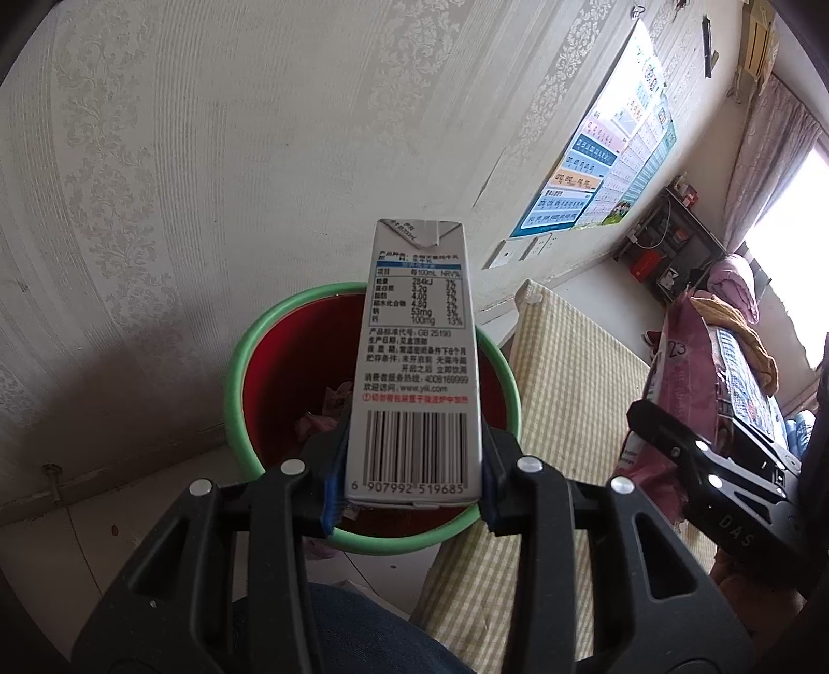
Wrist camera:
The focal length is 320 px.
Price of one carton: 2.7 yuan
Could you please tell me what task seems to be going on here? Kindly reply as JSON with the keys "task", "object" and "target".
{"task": "throwing away a carton", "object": "drink carton", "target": "round bin"}

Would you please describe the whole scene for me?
A gripper is holding a carton with printed Chinese text above a round bin that has a green rim and a red inside. Next to it is a surface covered in checked cloth, and the wall behind has patterned wallpaper and a hanging poster or calendar. On the right, another gripper-like device holds a pinkish package, with a bright window and a curtain further back.

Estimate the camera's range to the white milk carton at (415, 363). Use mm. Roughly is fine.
97

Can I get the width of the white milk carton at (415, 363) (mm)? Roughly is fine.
38

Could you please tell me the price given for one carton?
2.7 yuan

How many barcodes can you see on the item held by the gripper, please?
There is one barcode on the item.

